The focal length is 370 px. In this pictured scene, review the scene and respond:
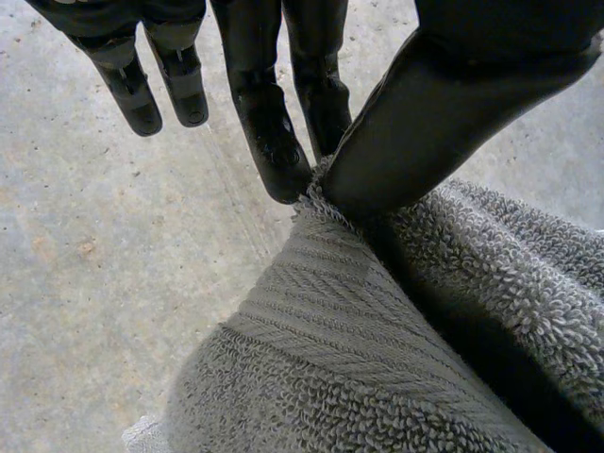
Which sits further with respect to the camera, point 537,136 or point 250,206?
point 537,136

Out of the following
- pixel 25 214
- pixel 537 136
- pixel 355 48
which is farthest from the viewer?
pixel 537 136

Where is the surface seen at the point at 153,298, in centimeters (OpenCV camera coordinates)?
(-24.3, 11.2, 59.9)

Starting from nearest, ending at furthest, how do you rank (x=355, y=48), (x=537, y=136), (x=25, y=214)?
(x=25, y=214) → (x=355, y=48) → (x=537, y=136)

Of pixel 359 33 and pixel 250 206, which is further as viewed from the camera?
pixel 359 33

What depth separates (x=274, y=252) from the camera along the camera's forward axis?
0.671 metres

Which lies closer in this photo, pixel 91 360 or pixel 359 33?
pixel 91 360

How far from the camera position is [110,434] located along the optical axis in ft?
1.835

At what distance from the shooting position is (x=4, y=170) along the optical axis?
0.555 metres

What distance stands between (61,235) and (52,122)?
0.597 feet

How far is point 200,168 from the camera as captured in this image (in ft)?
2.124

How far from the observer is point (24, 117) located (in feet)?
1.873

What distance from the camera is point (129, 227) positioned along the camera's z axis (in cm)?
60.1

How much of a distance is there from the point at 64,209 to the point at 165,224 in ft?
0.495

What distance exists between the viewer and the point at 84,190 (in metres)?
0.586

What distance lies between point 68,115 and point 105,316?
12.89 inches

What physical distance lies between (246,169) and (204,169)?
7.5 cm

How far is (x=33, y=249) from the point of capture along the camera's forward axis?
0.555 m

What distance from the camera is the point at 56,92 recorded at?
0.589 meters

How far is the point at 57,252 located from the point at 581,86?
4.220ft

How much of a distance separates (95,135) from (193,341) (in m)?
0.374

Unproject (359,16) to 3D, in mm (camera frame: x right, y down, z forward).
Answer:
(120, -457, 787)

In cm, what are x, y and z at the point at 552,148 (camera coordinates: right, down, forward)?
(63.5, -20.6, 93.3)
